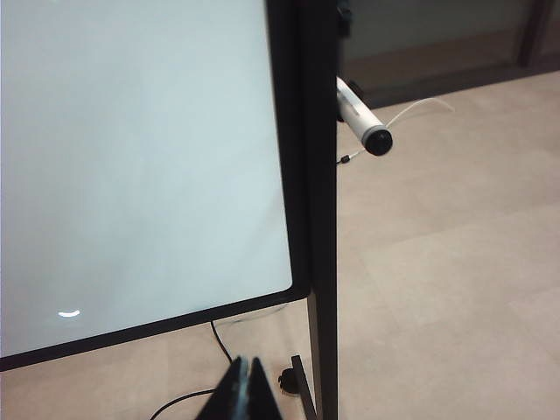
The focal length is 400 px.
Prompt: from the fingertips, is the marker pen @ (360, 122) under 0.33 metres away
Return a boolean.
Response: True

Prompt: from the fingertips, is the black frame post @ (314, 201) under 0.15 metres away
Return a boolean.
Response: False

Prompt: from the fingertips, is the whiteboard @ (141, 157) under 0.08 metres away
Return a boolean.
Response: False

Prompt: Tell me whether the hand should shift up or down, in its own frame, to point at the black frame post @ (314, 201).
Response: Down

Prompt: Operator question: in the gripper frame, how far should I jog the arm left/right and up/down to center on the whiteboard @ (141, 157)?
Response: 0.085 metres to the left / 0.022 metres down

